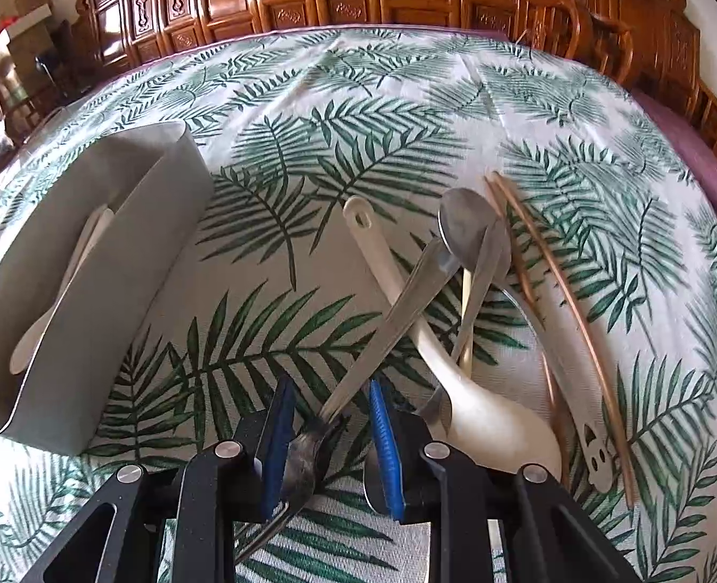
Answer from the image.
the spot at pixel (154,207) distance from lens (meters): 0.144
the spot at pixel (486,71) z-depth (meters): 0.309
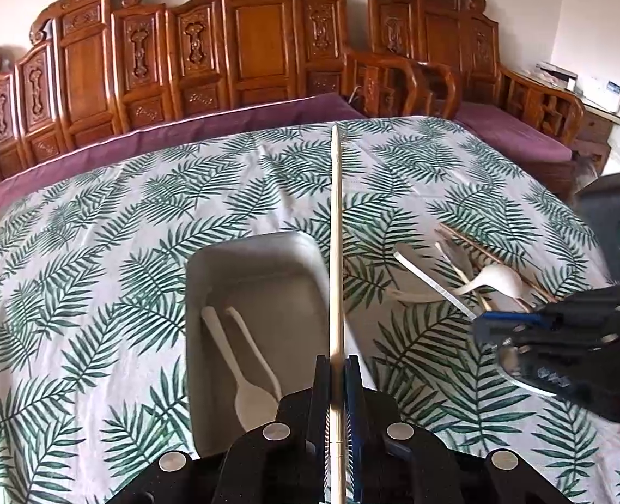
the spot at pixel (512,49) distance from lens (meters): 1.336
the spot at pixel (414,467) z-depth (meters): 0.062
